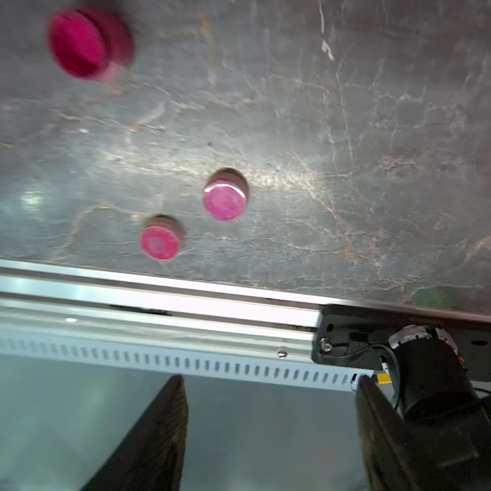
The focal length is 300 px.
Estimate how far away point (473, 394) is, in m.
0.226
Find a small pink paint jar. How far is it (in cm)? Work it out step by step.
Location: (226, 190)
Opposite edges: (226, 169), (226, 220)
Apparent size = 220 - 169 = 51 px
True size: about 3.6 cm
Depth = focal length * true size / apparent size = 300 * 3.6 / 51 = 21.2 cm
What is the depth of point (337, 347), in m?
0.288
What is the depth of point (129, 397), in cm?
36.4
